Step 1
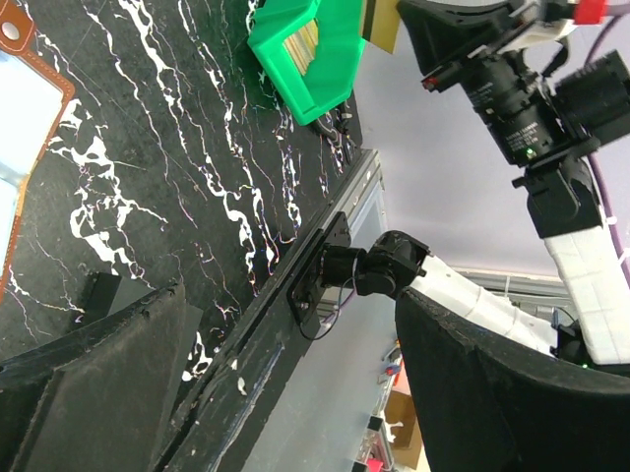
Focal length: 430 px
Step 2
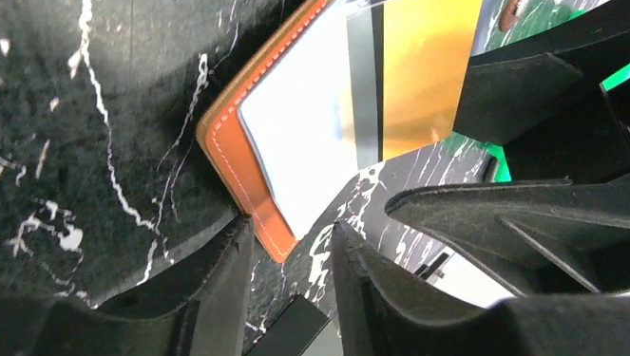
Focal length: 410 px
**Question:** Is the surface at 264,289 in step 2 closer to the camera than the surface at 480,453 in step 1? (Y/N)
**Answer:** N

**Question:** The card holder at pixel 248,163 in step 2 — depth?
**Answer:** 13.1 cm

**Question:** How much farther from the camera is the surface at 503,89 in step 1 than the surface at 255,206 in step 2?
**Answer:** 26.2 cm

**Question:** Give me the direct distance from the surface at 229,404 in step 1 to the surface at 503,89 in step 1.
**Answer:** 43.2 cm

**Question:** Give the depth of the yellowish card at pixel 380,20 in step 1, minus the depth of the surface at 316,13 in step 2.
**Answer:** 32.3 cm

